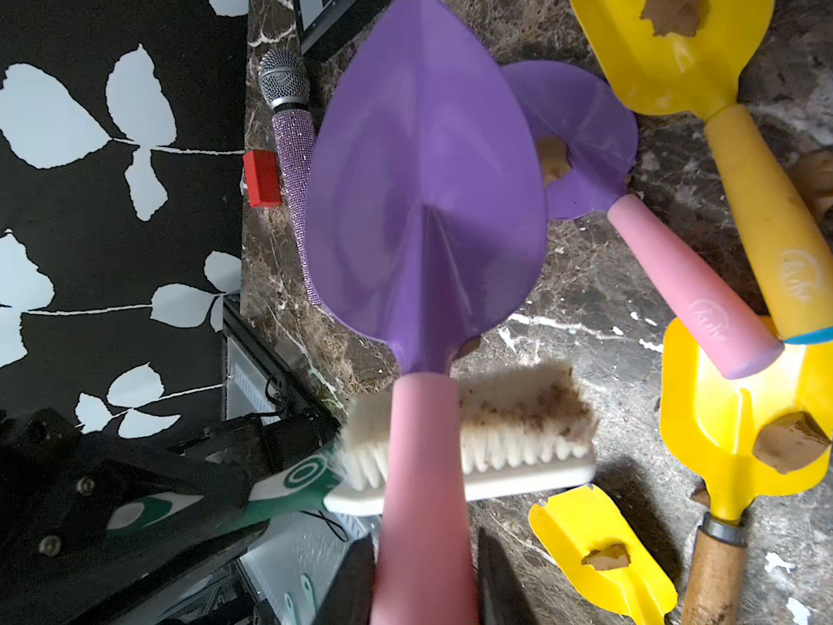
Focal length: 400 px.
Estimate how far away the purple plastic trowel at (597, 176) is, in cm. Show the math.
True size ≈ 19.9 cm
Edge pixels: (524, 62), (729, 378)
Size in the image = √((729 − 524)² + (378 − 62)²) = 377 px
Depth = focal length × true size ÷ size in the image = 400 × 19.9 ÷ 377 = 21.1 cm
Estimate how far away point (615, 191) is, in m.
0.223
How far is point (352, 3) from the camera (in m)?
0.318
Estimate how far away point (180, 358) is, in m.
0.676
